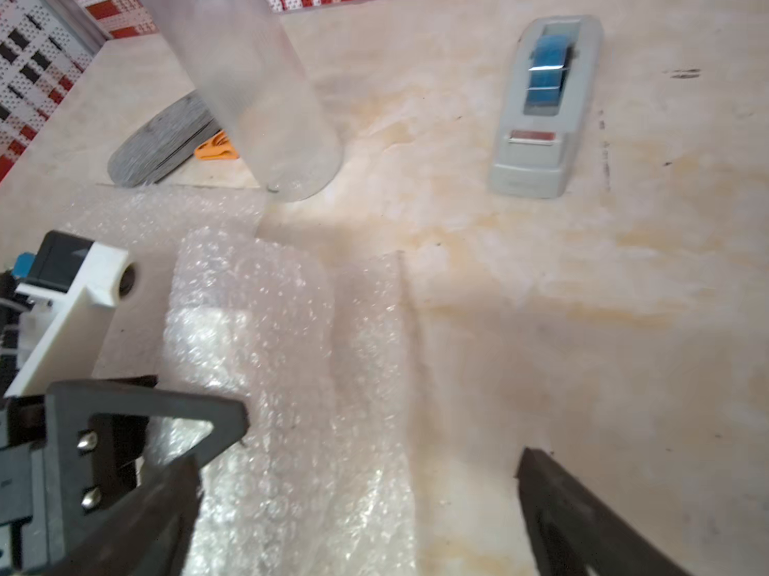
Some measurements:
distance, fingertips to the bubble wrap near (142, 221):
39.5 cm
